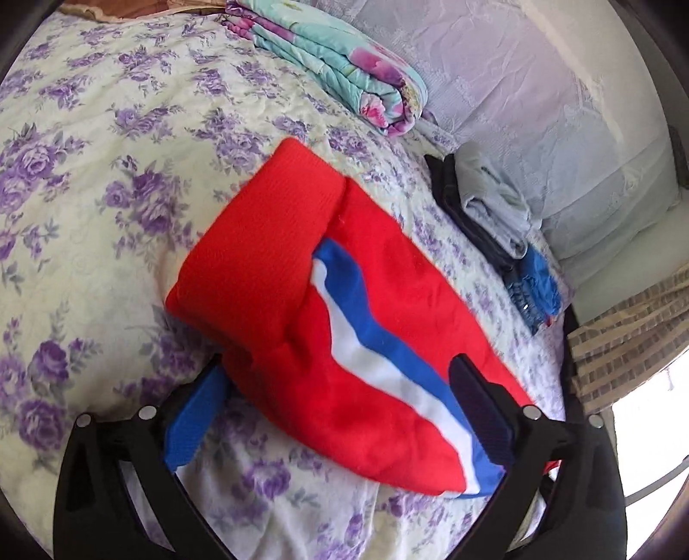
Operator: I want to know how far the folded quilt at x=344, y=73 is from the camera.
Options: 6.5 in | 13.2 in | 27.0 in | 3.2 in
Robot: 13.2 in
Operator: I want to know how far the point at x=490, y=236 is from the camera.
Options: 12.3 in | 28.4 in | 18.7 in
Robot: 18.7 in
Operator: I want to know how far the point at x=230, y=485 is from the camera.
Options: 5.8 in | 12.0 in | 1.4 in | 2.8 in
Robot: 2.8 in
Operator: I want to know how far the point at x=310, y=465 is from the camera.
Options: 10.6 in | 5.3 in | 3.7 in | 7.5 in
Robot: 3.7 in
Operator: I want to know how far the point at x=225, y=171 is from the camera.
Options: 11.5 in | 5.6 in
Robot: 5.6 in
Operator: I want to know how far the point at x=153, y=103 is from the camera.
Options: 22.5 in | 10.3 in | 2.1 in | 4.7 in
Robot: 4.7 in
